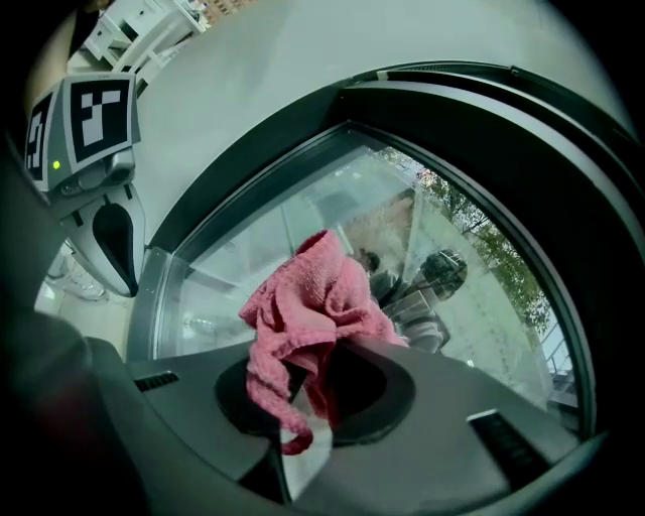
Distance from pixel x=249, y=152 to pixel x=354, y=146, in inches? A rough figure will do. 11
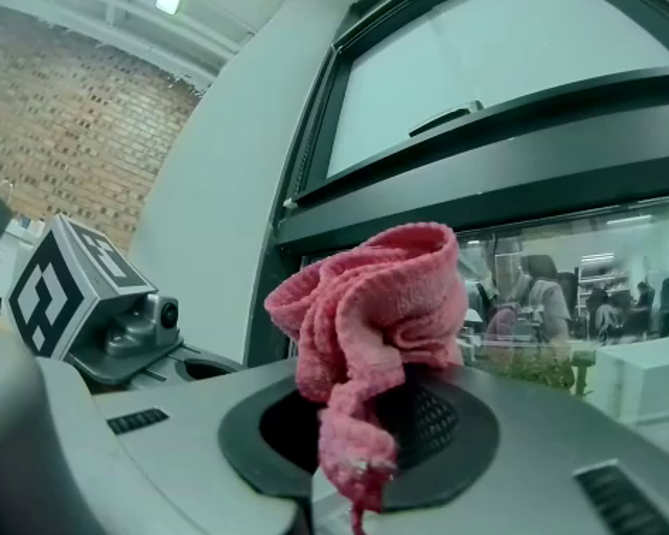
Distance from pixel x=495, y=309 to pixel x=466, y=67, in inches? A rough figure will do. 19
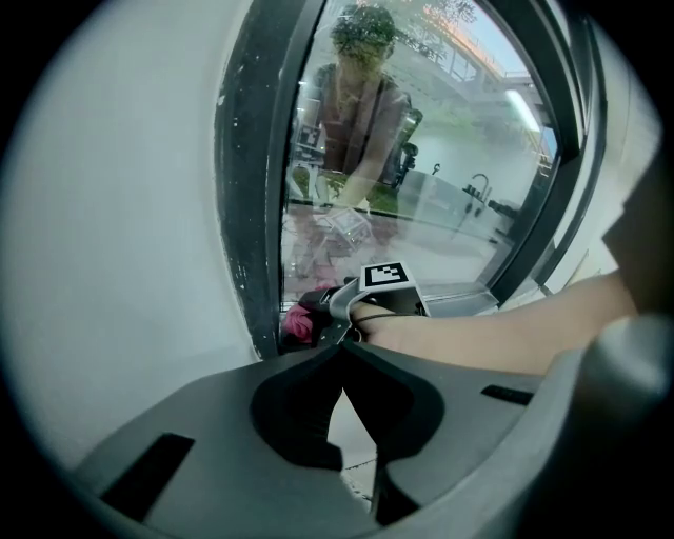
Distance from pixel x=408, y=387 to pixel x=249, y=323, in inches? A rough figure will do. 7
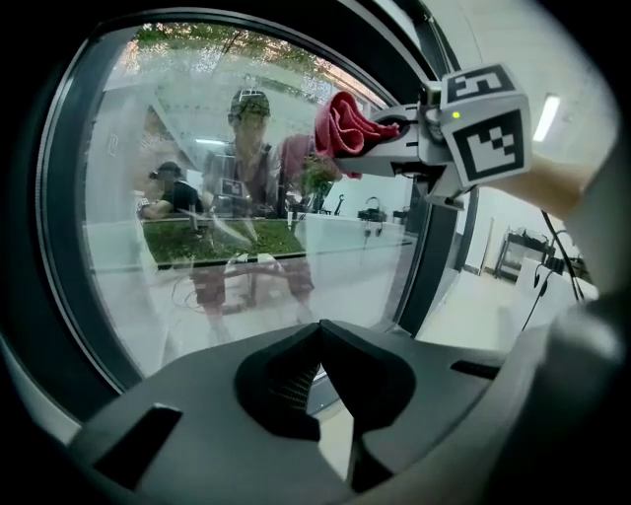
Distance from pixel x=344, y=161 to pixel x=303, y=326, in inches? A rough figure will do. 7
